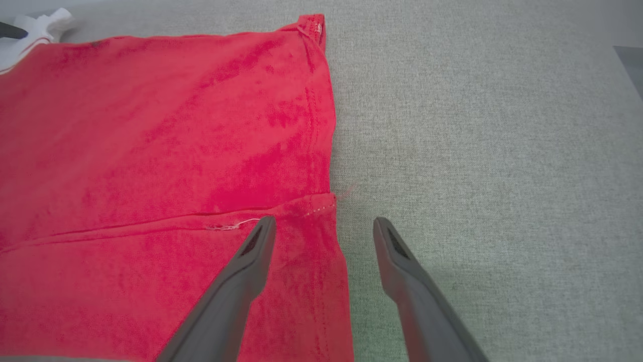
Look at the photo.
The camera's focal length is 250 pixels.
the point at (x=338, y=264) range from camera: 137 millimeters
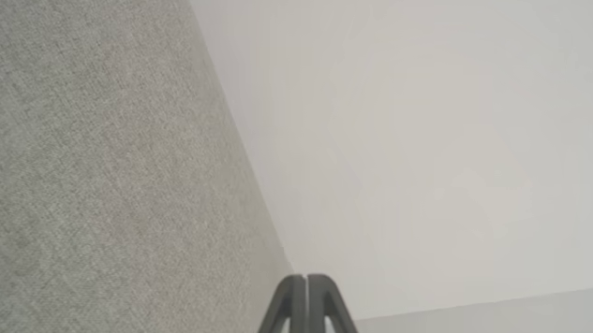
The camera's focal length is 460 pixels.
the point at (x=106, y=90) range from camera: 229 millimeters
